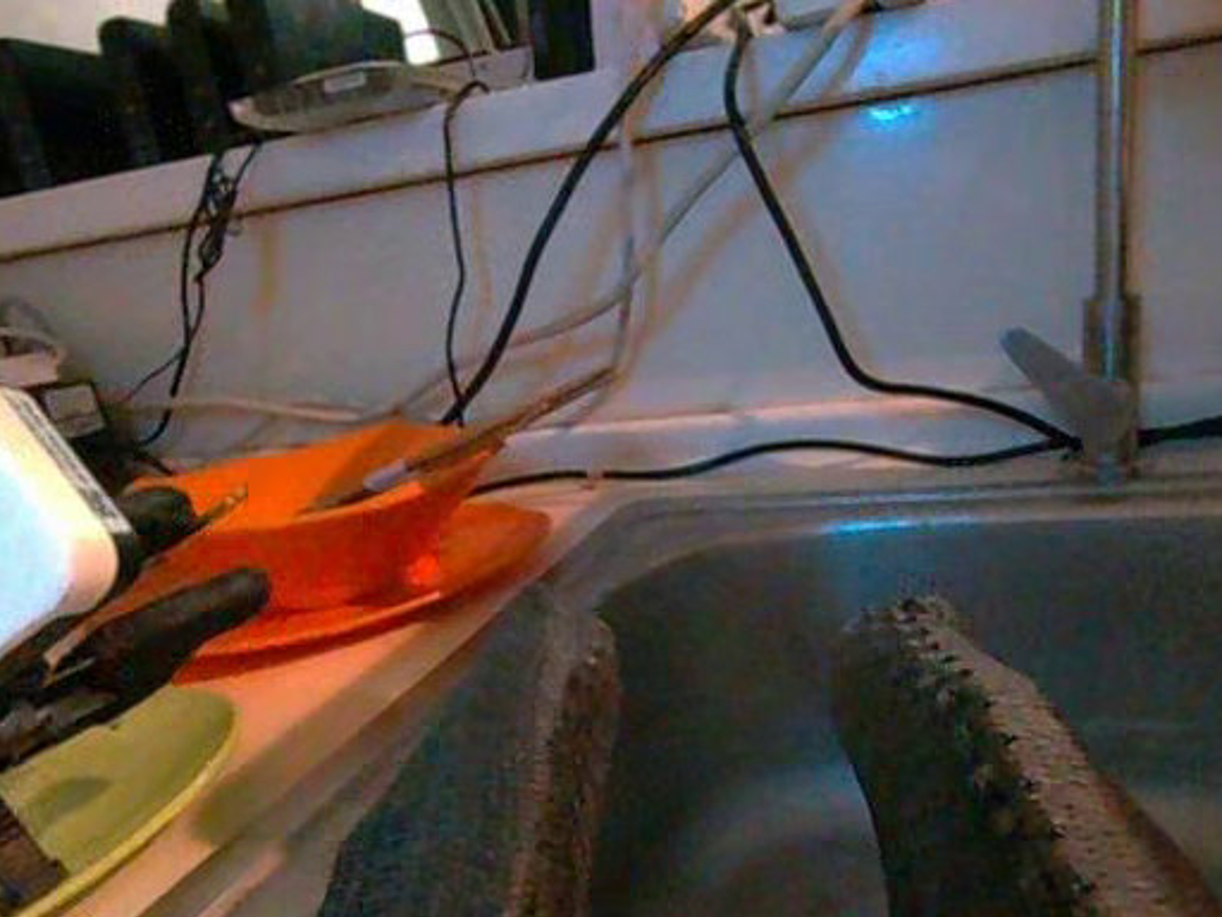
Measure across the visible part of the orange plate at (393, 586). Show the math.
Actual size ≈ 16.8 cm
Edge pixels: (240, 670), (534, 511)
Apparent size = √((534 − 240)² + (670 − 511)²) = 334 px
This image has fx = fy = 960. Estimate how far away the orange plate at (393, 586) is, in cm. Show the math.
Depth = focal length × actual size / apparent size = 960 × 16.8 / 334 = 48.3 cm
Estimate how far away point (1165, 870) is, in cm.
6.1
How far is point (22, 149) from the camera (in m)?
0.722
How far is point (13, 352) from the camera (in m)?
0.752
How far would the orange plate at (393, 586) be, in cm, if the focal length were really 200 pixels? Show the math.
Depth = focal length × actual size / apparent size = 200 × 16.8 / 334 = 10.1 cm
